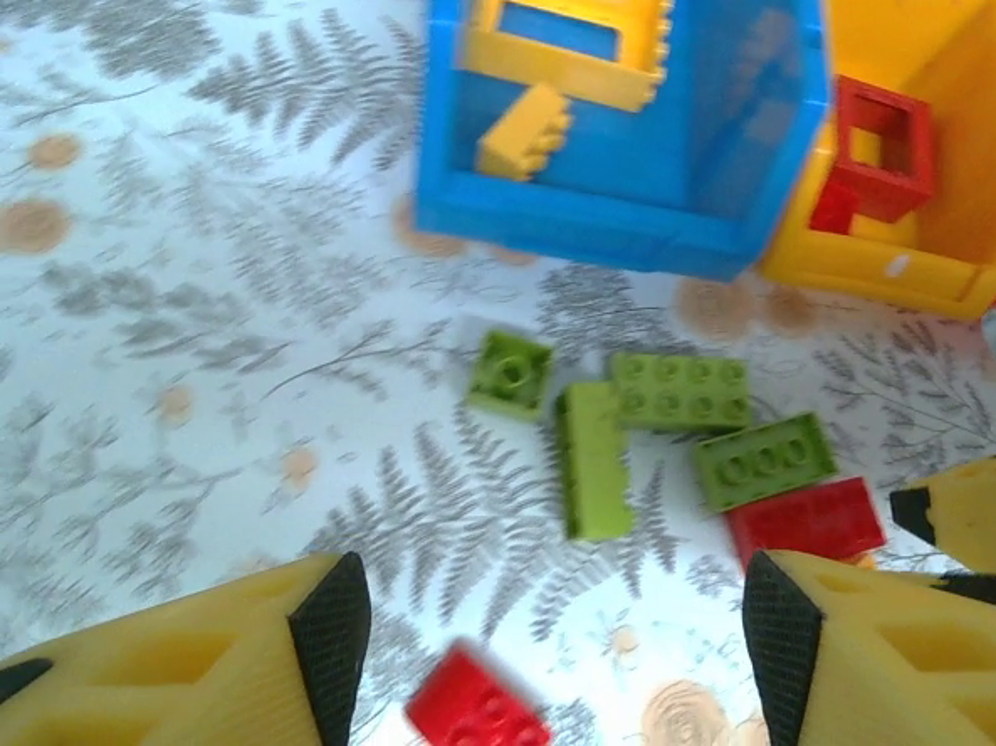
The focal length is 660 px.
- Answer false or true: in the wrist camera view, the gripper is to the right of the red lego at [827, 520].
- false
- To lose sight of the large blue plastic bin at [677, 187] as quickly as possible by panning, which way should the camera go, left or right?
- left
